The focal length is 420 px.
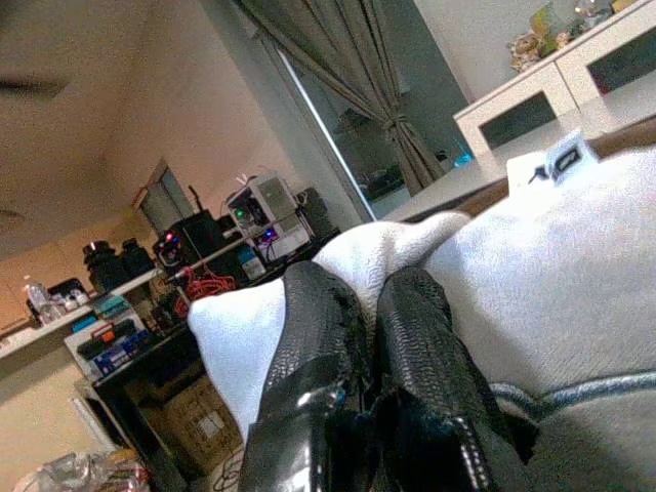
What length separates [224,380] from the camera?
118 millimetres

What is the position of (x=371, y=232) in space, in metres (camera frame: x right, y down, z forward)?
(0.010, -0.002, 0.100)

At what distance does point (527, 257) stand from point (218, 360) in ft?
0.287

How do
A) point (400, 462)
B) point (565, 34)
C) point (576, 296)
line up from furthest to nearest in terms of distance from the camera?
point (565, 34)
point (576, 296)
point (400, 462)

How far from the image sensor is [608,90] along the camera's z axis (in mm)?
1085

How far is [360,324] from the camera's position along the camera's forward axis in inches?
2.96

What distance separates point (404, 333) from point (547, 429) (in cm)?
3.4

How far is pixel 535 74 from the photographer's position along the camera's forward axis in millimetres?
1173

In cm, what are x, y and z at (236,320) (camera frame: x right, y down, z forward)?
(-2.6, 2.2, 11.6)

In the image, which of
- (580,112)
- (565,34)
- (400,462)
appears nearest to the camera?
(400,462)

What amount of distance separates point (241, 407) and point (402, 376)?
6.7 centimetres

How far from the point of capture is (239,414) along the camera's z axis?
11.4cm

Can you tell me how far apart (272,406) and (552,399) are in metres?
0.053

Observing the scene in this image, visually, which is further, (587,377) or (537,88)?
(537,88)

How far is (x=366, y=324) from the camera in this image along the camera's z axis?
8.2cm

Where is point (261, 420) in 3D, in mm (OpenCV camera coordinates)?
(-10, 27, 62)

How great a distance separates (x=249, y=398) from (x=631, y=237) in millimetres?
98

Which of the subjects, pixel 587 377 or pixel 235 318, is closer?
pixel 587 377

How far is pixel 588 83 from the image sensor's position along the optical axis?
1.103 meters

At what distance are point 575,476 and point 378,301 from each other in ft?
0.146

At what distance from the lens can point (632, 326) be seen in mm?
77

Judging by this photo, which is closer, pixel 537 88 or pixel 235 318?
pixel 235 318

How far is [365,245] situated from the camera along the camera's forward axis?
0.097 meters
